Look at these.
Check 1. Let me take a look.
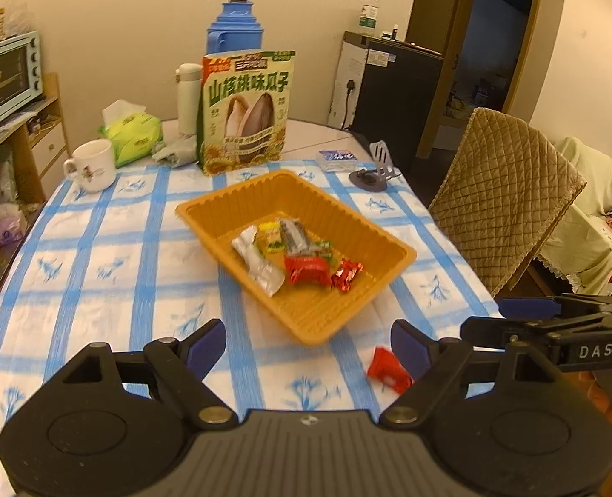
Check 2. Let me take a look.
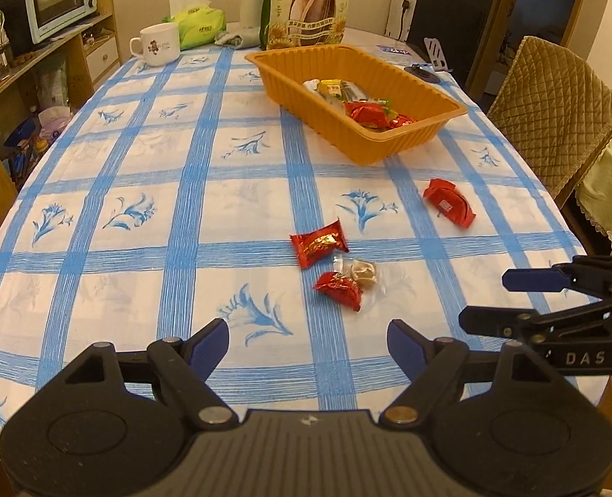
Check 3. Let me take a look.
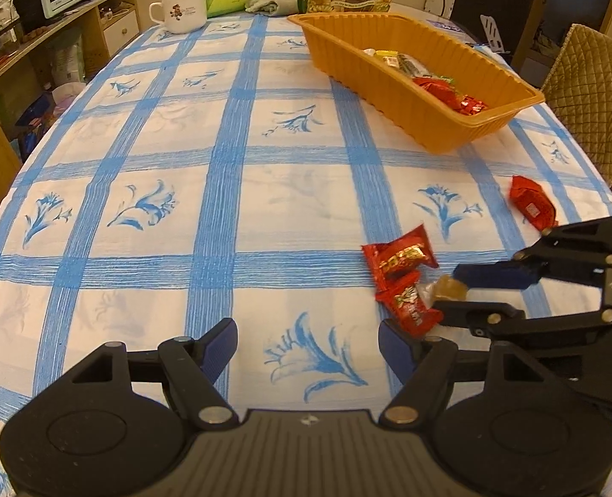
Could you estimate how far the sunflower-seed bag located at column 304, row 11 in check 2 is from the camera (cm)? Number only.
52.7
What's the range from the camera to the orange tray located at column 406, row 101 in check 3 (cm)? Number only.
25.8
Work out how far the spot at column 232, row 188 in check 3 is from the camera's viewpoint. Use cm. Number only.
24.1
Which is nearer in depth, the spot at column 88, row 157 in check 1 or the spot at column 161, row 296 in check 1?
spot at column 161, row 296 in check 1
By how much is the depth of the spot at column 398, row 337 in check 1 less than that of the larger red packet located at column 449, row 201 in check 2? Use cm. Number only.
19.4
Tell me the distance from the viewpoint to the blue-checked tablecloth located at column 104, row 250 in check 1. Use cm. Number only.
42.1
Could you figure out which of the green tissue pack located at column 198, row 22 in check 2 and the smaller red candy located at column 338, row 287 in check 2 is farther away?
green tissue pack
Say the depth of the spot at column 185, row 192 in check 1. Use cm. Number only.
55.9
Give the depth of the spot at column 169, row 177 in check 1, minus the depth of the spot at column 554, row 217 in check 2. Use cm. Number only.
22.8
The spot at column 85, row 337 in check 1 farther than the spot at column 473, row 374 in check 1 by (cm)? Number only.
22.6
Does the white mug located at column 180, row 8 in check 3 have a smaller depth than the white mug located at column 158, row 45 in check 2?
Yep
